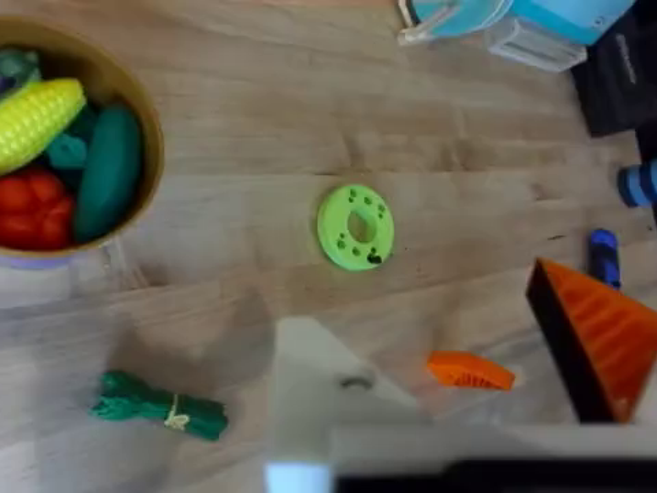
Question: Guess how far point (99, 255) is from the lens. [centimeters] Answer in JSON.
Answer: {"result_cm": 39.3}

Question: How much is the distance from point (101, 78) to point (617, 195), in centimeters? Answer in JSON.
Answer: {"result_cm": 84.3}

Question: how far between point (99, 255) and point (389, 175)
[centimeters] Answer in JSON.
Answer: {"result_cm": 31.8}

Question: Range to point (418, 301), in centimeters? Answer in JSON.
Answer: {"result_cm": 56.3}

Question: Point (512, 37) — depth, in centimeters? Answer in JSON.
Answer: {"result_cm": 69.0}

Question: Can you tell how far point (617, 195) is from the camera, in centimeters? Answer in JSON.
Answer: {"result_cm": 86.1}

